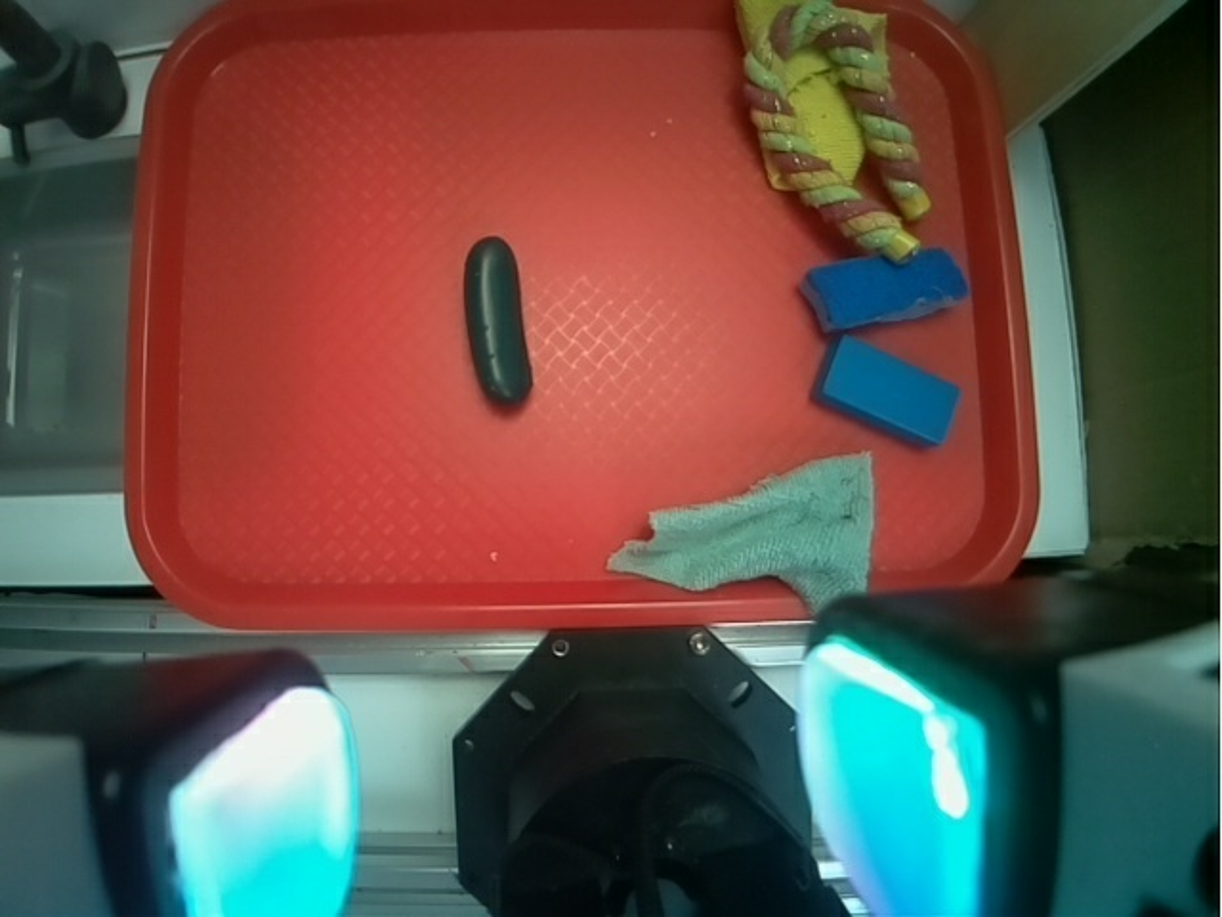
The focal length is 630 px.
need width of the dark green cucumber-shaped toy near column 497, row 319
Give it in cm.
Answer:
Around 2.3 centimetres
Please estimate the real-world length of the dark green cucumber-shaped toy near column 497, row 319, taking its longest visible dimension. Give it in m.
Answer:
Around 0.071 metres
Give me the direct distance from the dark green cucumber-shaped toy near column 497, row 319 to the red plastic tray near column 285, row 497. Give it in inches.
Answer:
Around 4.9 inches
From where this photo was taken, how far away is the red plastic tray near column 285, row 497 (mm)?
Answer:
Around 279 millimetres
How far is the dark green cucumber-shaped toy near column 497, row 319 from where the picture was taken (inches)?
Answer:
Around 10.4 inches
